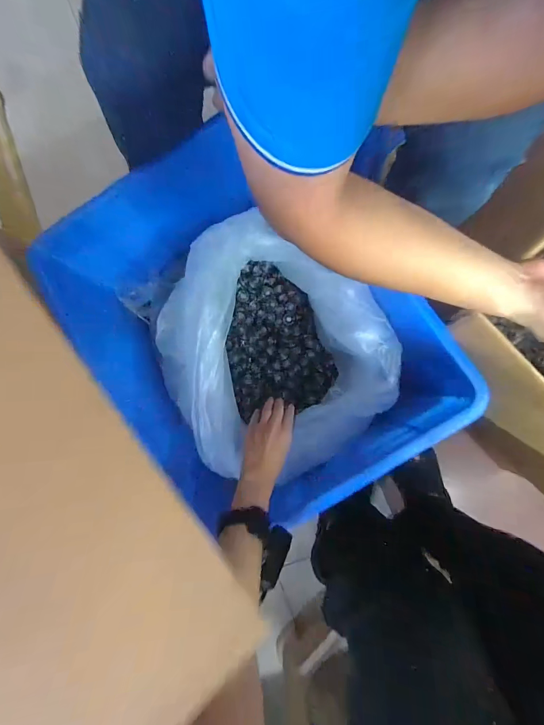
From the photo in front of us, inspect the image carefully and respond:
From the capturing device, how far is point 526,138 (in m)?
0.375

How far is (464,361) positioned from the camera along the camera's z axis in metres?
0.460

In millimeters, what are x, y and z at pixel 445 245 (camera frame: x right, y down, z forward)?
(170, -115, 333)

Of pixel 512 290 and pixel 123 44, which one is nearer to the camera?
pixel 512 290

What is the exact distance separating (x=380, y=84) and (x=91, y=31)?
0.431 meters

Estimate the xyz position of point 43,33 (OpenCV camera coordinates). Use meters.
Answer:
(-0.802, -1.154, 1.196)

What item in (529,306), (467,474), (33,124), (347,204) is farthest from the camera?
(33,124)

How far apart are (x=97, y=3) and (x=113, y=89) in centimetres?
8.5

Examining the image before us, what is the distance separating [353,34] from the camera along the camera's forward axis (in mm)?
198

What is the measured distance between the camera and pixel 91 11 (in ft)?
1.382

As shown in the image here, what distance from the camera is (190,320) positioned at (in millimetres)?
589

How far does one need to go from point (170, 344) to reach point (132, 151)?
32.4 centimetres

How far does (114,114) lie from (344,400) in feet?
1.936

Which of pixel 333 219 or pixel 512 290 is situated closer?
pixel 333 219

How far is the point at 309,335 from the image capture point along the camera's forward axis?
758 mm

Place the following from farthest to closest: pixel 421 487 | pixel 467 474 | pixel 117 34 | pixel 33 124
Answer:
pixel 33 124 > pixel 467 474 > pixel 421 487 > pixel 117 34

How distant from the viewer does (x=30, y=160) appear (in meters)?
1.029

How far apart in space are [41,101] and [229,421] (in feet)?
4.252

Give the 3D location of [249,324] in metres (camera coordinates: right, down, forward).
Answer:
(-0.051, -0.086, 0.782)

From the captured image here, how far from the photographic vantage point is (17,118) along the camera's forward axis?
107.5 centimetres

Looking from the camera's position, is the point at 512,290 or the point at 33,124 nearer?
the point at 512,290

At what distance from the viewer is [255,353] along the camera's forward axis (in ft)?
2.573

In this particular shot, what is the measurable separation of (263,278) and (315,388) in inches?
10.72
